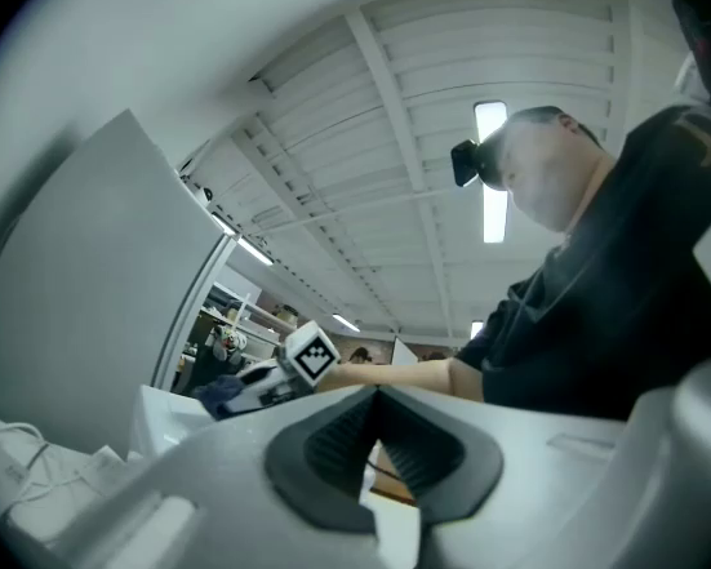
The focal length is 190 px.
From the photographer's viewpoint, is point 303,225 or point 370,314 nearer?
point 303,225

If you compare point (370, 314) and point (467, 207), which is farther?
point (370, 314)

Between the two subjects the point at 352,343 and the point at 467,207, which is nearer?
the point at 467,207

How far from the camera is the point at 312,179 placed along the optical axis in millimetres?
1919

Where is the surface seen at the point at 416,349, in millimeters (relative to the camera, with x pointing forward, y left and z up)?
(4189, -1380, -1477)

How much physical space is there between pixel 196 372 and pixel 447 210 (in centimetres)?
286.7

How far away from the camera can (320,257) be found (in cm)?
311.9

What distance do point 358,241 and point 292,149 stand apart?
4.577ft

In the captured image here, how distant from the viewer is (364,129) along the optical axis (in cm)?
134.2

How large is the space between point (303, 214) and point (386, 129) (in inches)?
54.03

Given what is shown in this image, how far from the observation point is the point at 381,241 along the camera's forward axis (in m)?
2.510

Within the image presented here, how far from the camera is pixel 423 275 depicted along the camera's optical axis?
288.0cm

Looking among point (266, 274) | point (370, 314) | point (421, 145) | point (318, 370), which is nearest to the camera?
point (318, 370)

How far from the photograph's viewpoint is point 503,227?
129.0 centimetres

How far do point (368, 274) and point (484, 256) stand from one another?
181.7 centimetres

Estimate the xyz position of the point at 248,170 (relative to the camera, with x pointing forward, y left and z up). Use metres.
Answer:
(1.937, 1.245, 1.316)

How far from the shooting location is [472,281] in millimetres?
2675

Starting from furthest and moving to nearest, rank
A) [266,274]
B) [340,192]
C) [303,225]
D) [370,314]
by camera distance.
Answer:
[370,314], [266,274], [303,225], [340,192]

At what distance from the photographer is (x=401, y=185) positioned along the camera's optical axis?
5.605ft

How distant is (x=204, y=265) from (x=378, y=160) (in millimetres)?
1597

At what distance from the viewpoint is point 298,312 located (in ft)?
13.930

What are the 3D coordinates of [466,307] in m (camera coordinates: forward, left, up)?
(3.396, -2.124, -0.440)

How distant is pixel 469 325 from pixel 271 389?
4.411 metres
